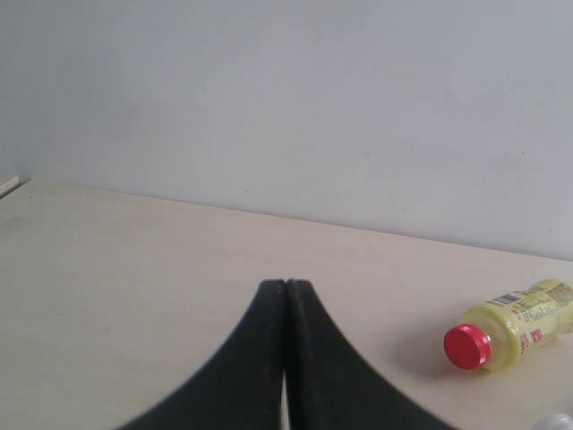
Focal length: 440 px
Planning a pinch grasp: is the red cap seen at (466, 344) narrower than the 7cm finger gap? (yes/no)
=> Yes.
